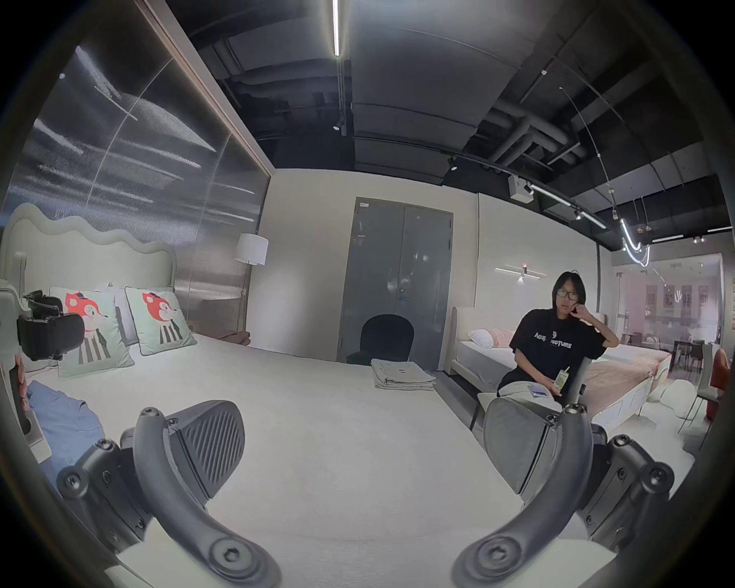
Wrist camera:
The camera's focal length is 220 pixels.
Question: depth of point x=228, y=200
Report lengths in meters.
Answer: Somewhere near 2.042 meters.

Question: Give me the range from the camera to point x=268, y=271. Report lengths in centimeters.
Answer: Roughly 287.8 centimeters from the viewpoint.

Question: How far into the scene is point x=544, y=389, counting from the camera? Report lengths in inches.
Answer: Close to 28.1 inches.

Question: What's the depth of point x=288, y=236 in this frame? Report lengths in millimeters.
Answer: The camera is 2905 millimeters from point x=288, y=236.

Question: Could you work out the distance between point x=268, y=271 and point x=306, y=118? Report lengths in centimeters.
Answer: The distance is about 263.6 centimeters.

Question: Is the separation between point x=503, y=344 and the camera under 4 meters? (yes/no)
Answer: yes

